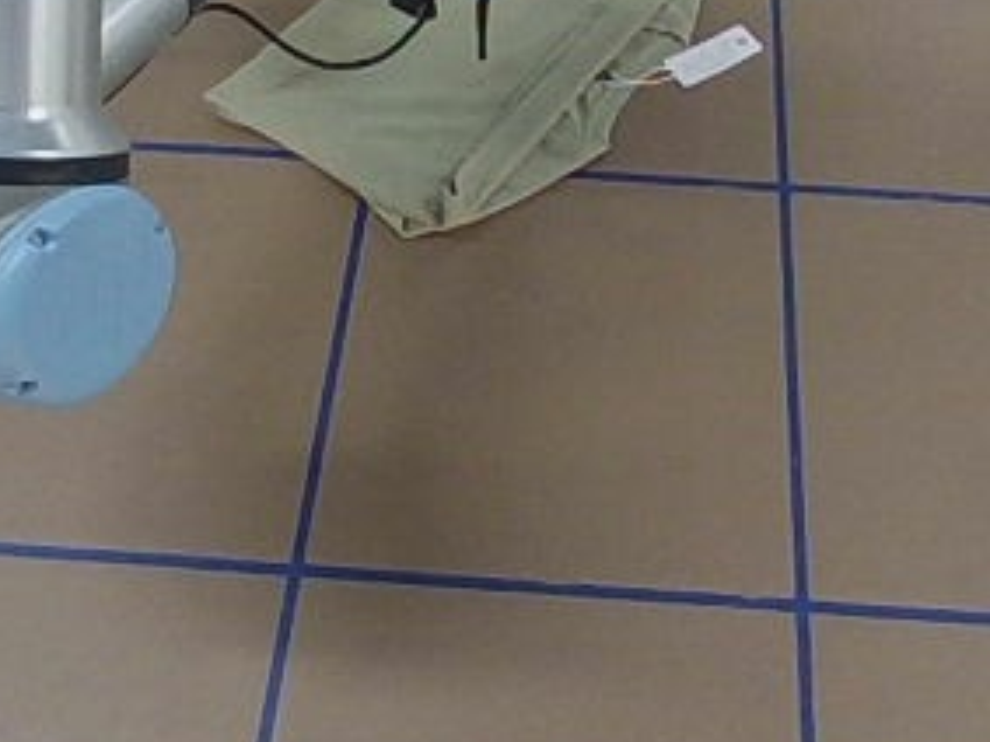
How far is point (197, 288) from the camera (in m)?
1.166
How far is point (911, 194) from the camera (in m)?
1.231
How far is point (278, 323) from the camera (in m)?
1.150
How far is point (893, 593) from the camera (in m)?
1.009
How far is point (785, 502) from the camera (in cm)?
105.5
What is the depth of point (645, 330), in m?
1.146
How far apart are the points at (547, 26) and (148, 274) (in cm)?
73.7
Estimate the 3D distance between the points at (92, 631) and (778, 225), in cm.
68.1
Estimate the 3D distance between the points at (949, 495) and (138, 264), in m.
0.700
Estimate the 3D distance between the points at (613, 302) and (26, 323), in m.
0.632
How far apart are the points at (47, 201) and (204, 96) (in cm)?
68.2
